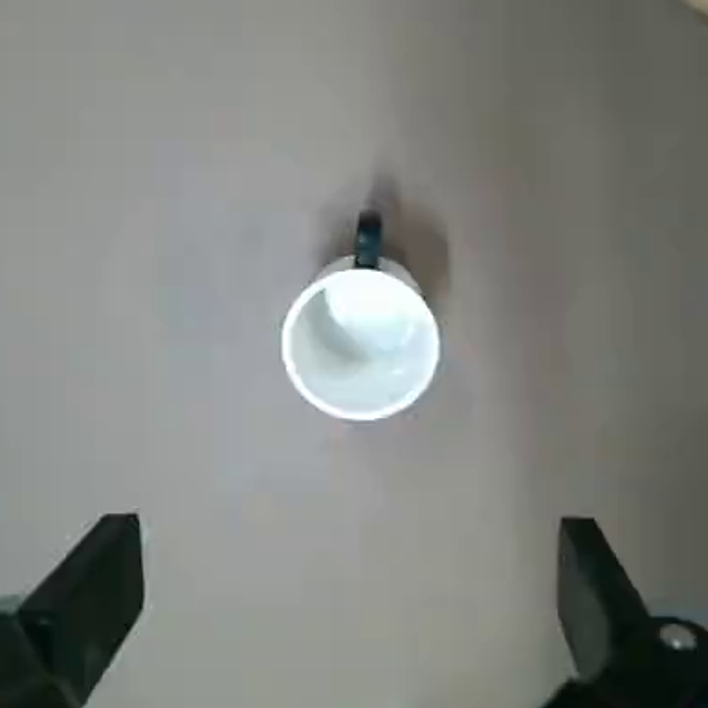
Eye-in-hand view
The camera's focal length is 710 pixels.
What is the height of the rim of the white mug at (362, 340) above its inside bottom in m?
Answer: 0.077
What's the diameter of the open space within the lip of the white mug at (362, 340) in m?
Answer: 0.091
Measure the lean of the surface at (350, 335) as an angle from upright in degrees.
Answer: 89
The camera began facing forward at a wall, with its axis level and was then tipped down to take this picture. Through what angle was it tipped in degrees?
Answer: 73
